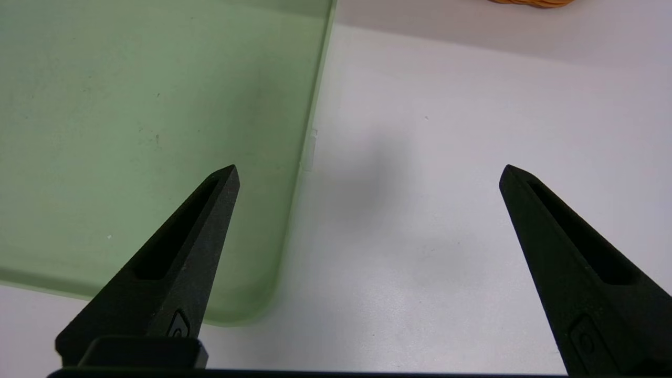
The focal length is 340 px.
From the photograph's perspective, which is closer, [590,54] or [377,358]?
[377,358]

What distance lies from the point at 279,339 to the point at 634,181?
0.273 m

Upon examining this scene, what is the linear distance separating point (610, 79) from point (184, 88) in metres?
0.314

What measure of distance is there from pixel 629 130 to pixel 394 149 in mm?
173

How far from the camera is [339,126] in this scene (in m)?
0.245

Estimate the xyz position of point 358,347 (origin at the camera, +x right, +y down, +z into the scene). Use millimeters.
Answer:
(13, 104, 226)

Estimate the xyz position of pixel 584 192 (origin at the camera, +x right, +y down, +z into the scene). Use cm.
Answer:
(17.4, 0.1, 24.0)

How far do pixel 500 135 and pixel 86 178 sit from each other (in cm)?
29.6

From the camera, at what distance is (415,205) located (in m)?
0.238

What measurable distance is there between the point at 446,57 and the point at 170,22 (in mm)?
208

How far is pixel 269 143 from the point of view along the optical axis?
0.242 meters

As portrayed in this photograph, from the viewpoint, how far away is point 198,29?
25.2cm

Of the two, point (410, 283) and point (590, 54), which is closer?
point (410, 283)

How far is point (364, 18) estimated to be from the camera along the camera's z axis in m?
0.255

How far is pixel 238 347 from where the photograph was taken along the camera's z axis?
226mm

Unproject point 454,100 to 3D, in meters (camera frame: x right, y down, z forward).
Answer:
(0.085, -0.067, 0.248)

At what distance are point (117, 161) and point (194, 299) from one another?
0.204m

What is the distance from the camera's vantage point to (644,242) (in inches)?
9.27

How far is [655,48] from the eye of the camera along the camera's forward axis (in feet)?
0.833

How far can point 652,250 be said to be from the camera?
0.235m

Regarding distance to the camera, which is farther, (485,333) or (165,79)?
(165,79)
